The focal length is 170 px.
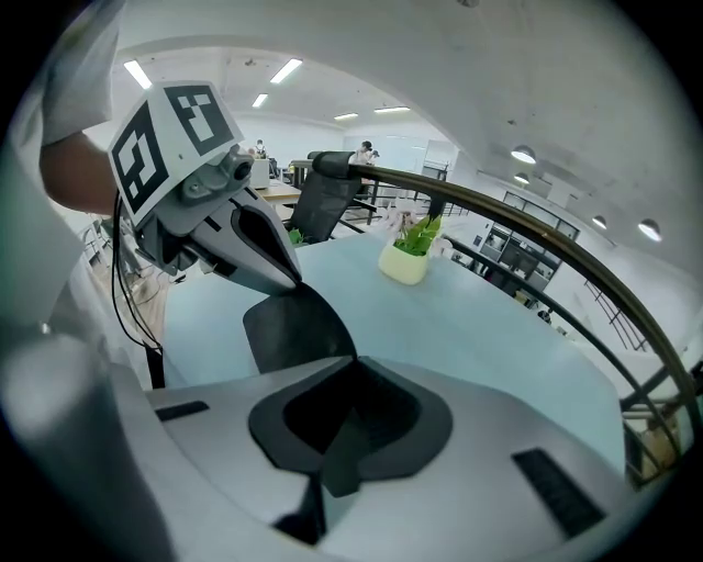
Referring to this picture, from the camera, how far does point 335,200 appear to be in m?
0.875

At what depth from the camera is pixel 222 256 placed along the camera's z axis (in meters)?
0.094

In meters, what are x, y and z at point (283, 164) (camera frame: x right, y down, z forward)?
(-2.401, -3.672, 4.558)

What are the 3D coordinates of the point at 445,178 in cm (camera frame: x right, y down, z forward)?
(259.9, -285.7, 409.0)

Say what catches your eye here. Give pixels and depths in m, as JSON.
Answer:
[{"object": "flower pot", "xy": [411, 258], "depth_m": 0.365}]

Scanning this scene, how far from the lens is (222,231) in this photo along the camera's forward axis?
96mm

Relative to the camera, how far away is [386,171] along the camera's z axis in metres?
0.746

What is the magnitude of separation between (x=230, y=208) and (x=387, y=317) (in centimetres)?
28.6

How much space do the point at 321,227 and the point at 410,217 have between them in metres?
0.643

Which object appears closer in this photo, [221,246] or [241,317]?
[221,246]

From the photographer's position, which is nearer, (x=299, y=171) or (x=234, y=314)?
(x=234, y=314)

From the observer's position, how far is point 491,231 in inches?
201.40

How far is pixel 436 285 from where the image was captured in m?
0.410

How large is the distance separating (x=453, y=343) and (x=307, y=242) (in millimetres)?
796

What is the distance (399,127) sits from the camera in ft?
13.172

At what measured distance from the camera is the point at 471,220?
17.543 ft

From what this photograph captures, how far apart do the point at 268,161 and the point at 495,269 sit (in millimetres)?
1675

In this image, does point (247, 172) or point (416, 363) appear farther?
point (416, 363)
